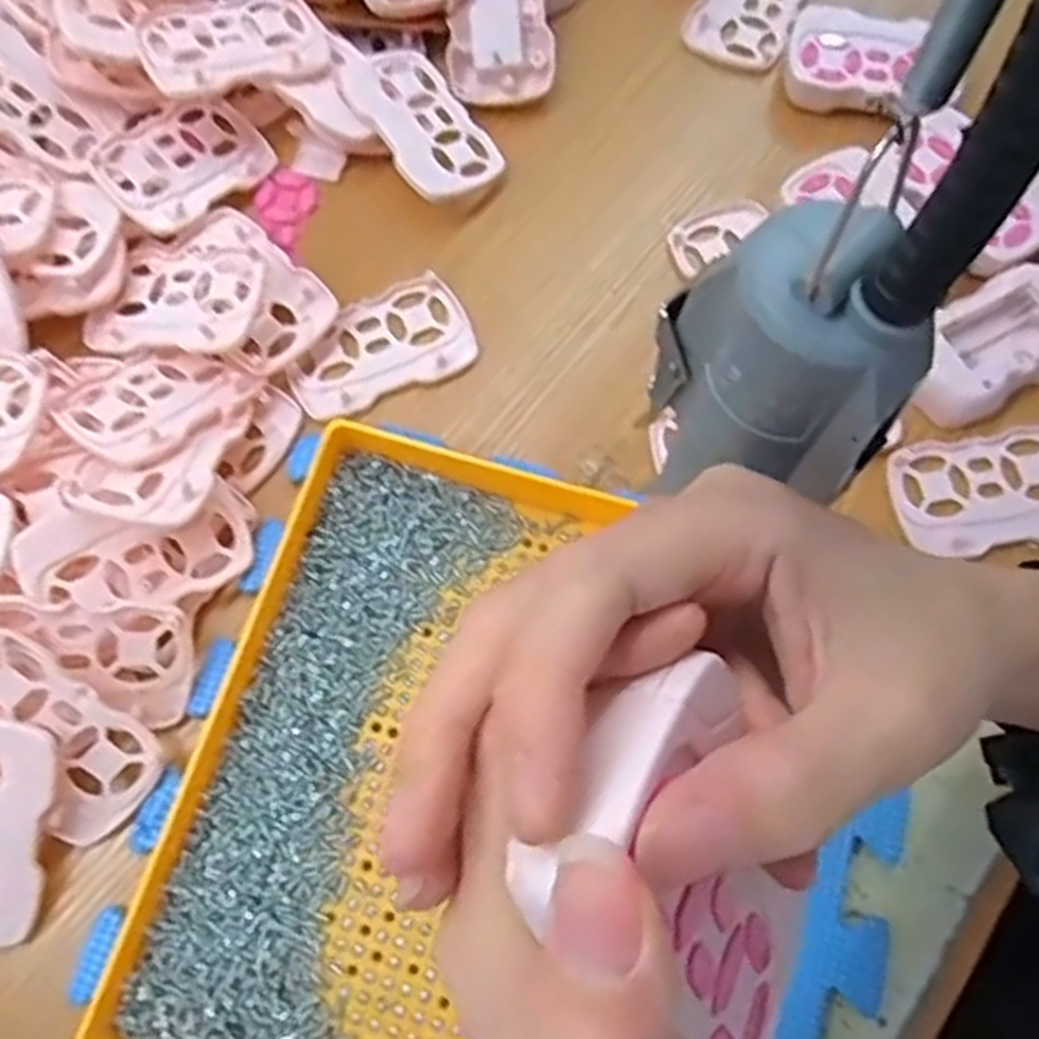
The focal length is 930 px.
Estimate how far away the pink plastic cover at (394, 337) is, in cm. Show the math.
Edge pixels: (289, 387), (469, 315)
Real size ≈ 9.3 cm
Size in the image = √((469 − 289)² + (387 − 315)²) = 194 px
Depth = focal length × real size ÷ size in the image = 930 × 9.3 ÷ 194 = 44.6 cm
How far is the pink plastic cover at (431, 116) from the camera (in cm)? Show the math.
Edge pixels: (369, 54), (473, 194)
Real size ≈ 8.8 cm
Size in the image = √((473 − 369)² + (194 − 54)²) = 174 px
Depth = focal length × real size ÷ size in the image = 930 × 8.8 ÷ 174 = 47.0 cm
